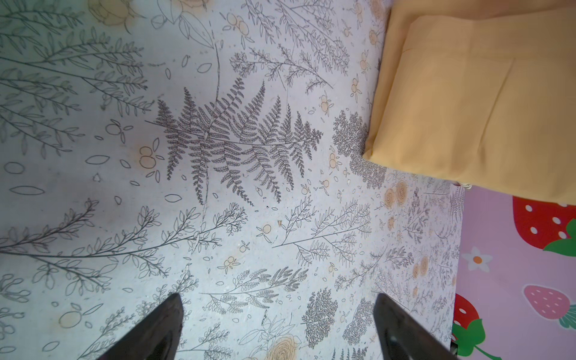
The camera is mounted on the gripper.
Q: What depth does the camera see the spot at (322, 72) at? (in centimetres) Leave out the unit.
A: 22.1
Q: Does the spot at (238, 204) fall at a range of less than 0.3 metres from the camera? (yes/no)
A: Yes
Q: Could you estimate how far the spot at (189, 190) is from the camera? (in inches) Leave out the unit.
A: 5.8
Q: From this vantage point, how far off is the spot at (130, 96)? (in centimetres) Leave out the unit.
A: 12.6
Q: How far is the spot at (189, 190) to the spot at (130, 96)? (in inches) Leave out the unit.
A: 2.6
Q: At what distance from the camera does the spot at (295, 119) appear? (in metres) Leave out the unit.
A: 0.202
